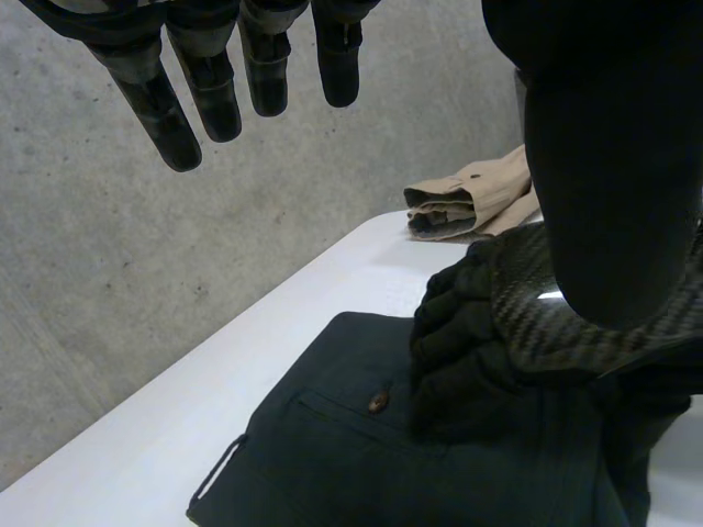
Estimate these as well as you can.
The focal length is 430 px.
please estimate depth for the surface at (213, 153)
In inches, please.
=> 28.9 inches.
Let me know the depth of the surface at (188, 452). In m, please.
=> 0.422 meters.
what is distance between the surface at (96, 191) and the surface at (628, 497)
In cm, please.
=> 67.5 centimeters.
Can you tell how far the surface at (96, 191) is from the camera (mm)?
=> 606 millimeters.
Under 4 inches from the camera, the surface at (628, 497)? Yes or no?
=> No.
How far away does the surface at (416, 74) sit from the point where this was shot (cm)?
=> 114.4 centimeters.
